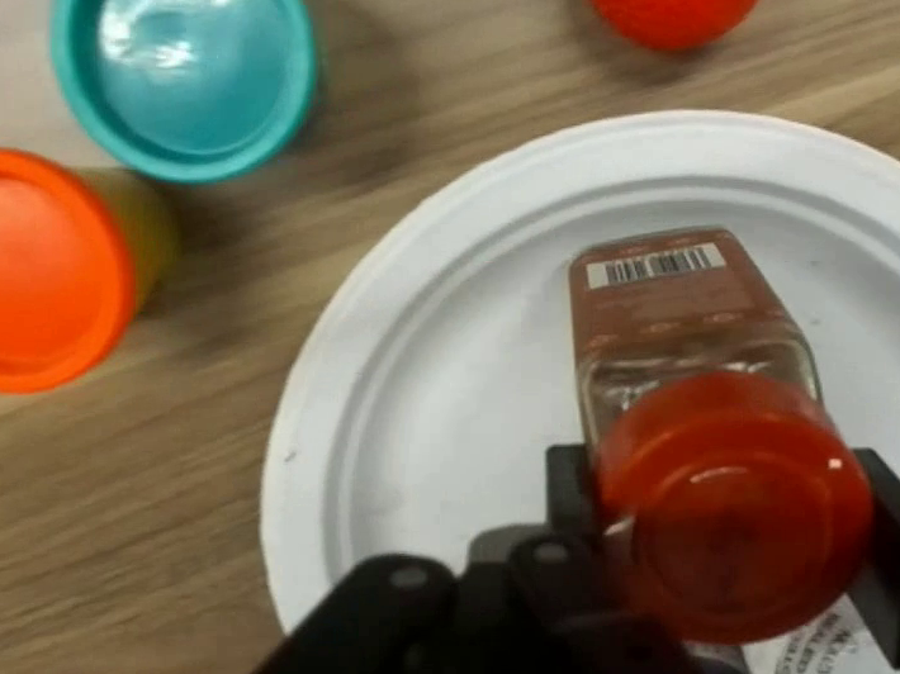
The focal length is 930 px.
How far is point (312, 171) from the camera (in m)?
0.242
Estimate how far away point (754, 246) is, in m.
0.241
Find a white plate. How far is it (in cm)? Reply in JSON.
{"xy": [425, 408], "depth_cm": 25.7}
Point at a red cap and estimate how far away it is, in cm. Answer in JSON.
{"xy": [729, 471], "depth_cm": 13.9}
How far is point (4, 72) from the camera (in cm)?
23.4
